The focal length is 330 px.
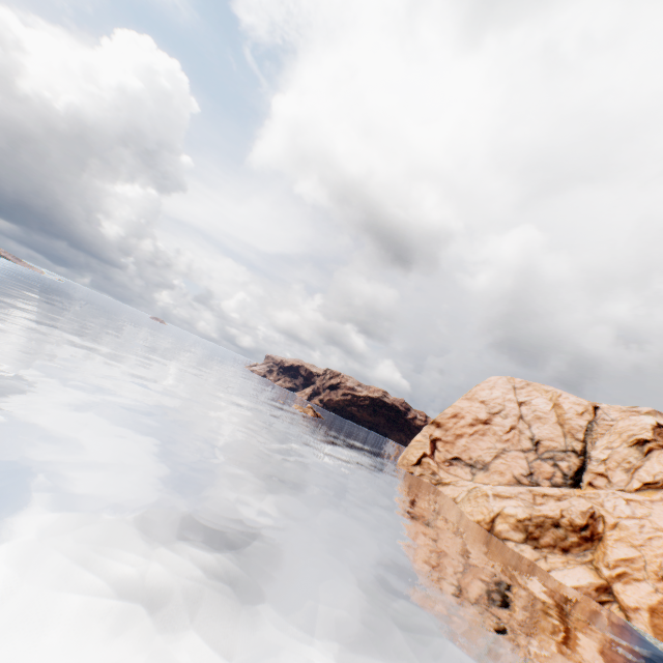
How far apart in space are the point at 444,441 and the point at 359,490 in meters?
42.7

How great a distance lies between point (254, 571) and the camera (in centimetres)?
1378

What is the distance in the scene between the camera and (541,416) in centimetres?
6638

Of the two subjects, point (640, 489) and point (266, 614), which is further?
point (640, 489)

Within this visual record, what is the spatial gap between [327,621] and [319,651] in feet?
5.56

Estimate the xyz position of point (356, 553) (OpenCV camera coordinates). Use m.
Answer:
(1.49, 13.04, 19.45)

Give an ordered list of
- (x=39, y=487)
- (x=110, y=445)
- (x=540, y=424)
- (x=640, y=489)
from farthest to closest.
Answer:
1. (x=540, y=424)
2. (x=640, y=489)
3. (x=110, y=445)
4. (x=39, y=487)

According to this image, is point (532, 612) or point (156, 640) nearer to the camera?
point (156, 640)

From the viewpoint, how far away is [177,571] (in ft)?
39.0

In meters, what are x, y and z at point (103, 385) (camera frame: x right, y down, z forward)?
(-20.75, 4.94, 30.11)

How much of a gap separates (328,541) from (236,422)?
2297 cm

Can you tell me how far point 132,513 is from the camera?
45.6 ft

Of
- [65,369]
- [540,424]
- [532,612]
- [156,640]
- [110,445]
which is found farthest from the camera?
[540,424]

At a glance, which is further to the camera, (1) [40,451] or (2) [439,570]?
(2) [439,570]

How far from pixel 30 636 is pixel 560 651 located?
2514 cm

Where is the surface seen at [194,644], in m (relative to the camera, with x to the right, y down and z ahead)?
(-3.89, 8.89, 9.41)

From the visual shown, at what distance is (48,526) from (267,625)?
819 cm

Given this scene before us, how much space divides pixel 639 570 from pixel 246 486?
39.6m

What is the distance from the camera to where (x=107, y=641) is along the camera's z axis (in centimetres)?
845

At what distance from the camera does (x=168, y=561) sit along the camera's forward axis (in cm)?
1213

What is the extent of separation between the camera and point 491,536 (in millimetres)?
39250

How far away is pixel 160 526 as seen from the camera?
13.8 m

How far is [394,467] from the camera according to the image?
192ft
